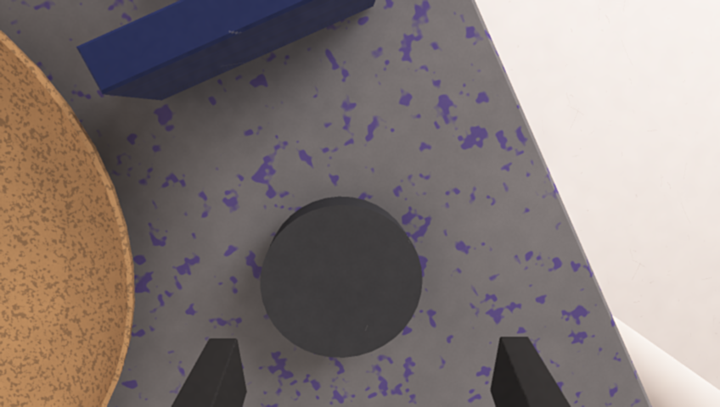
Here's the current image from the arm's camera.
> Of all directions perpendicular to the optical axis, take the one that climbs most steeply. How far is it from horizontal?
12 deg
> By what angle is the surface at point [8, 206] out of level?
0 deg
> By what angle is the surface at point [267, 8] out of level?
0 deg
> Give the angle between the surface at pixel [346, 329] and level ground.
0 deg
